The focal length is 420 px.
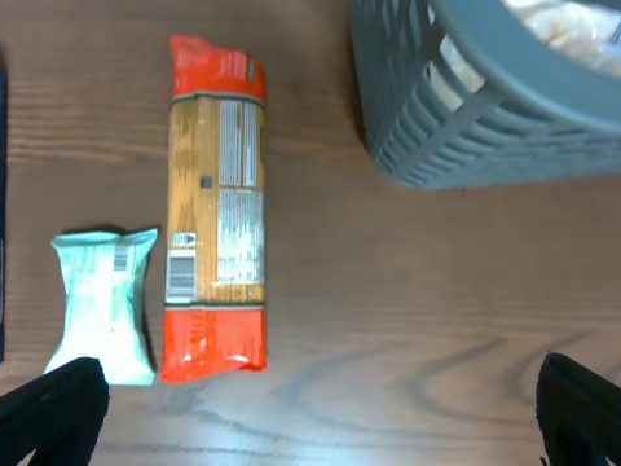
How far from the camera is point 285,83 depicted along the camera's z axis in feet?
1.341

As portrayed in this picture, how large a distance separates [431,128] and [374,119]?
11.0 centimetres

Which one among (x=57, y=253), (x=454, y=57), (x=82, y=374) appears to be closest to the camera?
(x=82, y=374)

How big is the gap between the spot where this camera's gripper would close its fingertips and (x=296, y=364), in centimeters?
29.1

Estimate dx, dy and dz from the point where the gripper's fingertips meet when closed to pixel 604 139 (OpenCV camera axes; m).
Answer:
(0.147, -0.080, 0.112)

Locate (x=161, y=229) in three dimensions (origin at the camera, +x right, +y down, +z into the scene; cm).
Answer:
(-13.5, -0.3, 37.7)

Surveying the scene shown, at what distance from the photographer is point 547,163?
281mm

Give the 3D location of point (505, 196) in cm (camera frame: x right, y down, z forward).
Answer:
(19.1, -3.6, 41.5)

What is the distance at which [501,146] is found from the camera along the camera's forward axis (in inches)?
8.48

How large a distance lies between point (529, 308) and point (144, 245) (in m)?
0.359

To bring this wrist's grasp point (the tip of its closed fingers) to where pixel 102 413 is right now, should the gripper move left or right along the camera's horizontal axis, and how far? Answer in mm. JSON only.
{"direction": "left", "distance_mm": 46}

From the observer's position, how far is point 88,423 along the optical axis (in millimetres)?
90

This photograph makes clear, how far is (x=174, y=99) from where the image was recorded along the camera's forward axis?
1.217 feet

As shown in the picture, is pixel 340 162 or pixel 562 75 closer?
pixel 562 75

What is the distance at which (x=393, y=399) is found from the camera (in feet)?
1.241

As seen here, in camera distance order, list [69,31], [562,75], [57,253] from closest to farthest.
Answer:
[562,75] < [57,253] < [69,31]

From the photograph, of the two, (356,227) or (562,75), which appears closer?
(562,75)

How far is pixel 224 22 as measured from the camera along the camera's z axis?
411mm

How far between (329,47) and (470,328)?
304mm

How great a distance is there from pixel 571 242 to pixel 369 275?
0.676 feet

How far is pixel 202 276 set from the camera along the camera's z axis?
34.4cm

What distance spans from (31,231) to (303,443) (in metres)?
0.304

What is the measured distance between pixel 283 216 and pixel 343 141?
0.094m

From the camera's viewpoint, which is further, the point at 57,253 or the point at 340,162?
the point at 340,162

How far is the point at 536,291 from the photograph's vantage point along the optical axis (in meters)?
0.405

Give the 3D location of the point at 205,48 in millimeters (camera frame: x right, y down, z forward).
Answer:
(-93, -162, 368)

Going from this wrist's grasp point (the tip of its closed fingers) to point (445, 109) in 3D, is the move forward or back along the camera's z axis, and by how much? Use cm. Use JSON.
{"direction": "forward", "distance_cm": 10.9}
